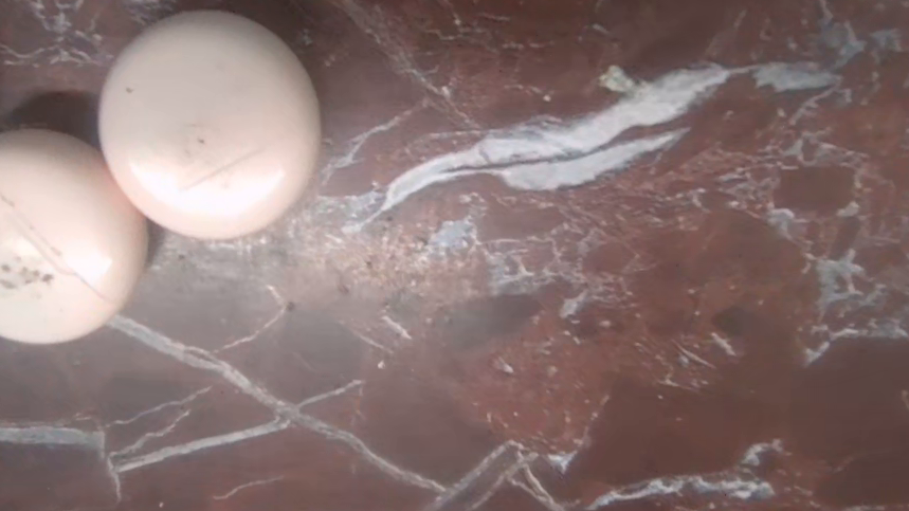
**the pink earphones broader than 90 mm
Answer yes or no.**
no

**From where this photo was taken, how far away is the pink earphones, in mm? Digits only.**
156

